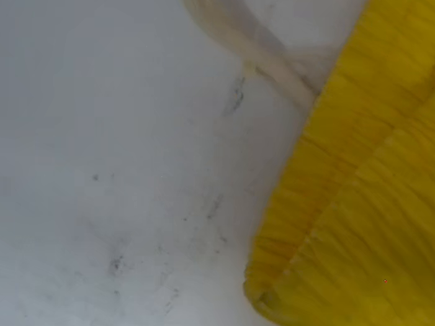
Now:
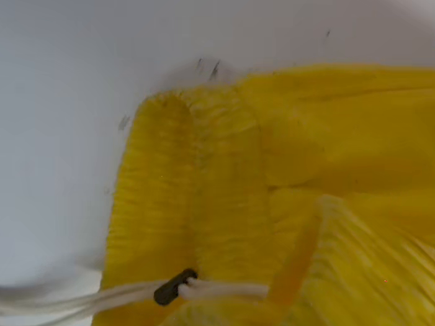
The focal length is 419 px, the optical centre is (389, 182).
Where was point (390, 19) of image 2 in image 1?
out of view
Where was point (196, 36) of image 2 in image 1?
out of view
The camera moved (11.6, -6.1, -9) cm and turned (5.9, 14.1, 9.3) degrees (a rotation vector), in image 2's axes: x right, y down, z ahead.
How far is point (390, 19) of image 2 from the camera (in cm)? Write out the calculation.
Same point in image 1: out of view, so can't triangulate
Depth by eye ≈ 35.5 cm
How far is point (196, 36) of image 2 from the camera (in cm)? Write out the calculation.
Same point in image 1: out of view, so can't triangulate
Depth by eye ≈ 27.0 cm
